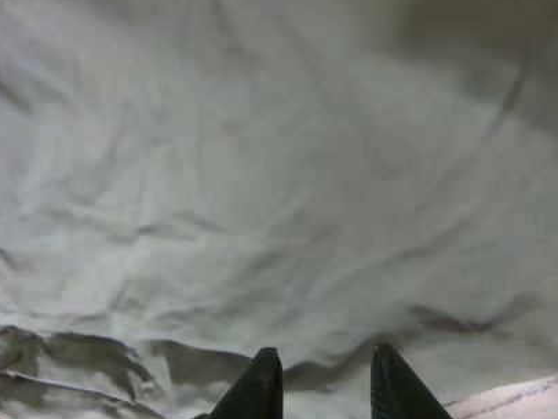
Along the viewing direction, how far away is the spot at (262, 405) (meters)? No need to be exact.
0.07 m
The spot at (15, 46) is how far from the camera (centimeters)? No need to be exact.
27 cm
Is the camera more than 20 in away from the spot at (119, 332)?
no
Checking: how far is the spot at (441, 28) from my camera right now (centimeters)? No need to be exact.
15 cm
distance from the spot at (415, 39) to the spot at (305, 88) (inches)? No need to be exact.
2 in
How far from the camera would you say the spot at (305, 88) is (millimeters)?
182 mm
